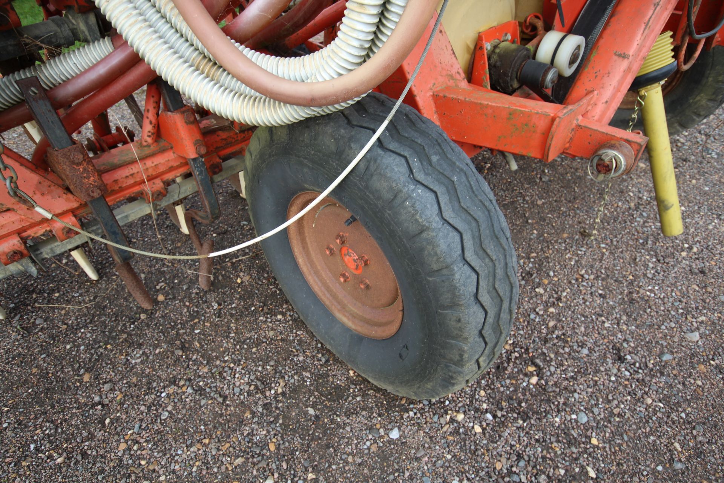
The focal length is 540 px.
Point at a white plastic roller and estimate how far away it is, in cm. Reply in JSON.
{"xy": [561, 51], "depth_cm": 114.9}
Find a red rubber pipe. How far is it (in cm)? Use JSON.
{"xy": [100, 103], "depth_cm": 106.2}
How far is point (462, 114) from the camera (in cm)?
106.3
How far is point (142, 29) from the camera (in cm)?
89.2
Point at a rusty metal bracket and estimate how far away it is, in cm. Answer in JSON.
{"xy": [81, 181], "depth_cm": 104.8}
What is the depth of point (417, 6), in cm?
74.9
